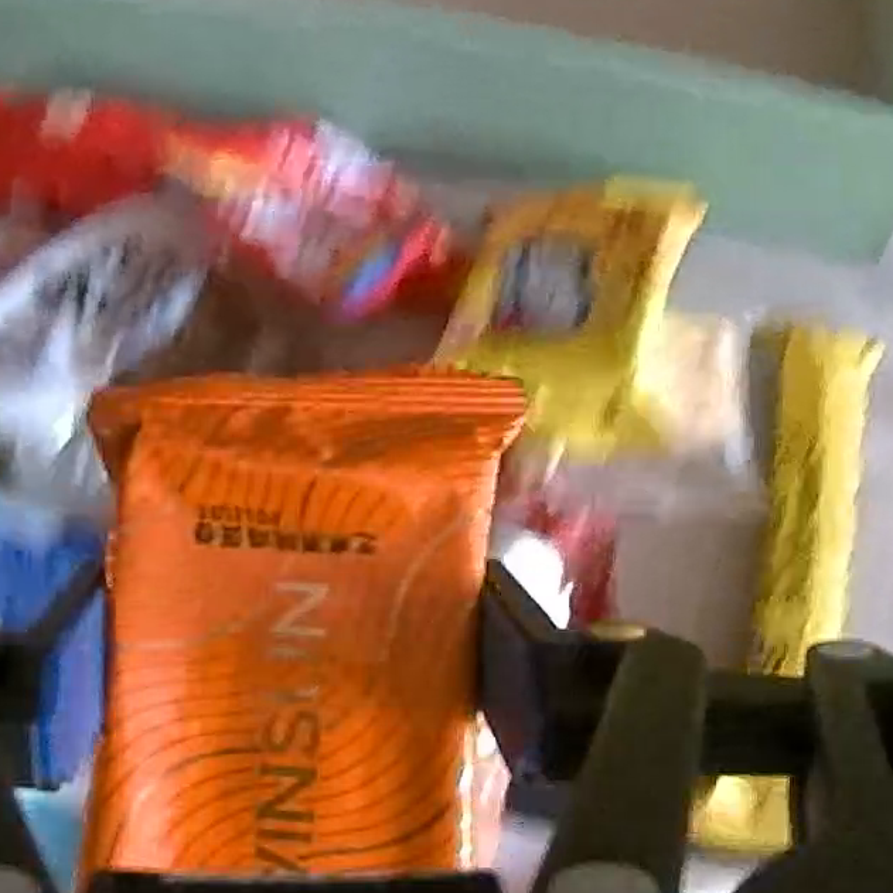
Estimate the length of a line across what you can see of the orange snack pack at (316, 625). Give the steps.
Real size ≈ 4.3 cm
Edge pixels: (108, 620), (476, 629)
Size in the image = sqrt((476 - 108)^2 + (629 - 620)^2) = 368 px
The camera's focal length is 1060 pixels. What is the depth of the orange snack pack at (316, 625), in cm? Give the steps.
Distance from the camera = focal length * real size / size in the image = 1060 * 4.3 / 368 = 12.4 cm
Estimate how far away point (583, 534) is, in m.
0.227
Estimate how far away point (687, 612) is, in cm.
22.9
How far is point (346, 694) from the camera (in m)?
0.115
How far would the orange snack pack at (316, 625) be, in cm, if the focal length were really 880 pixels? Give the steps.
Distance from the camera = focal length * real size / size in the image = 880 * 4.3 / 368 = 10.3 cm
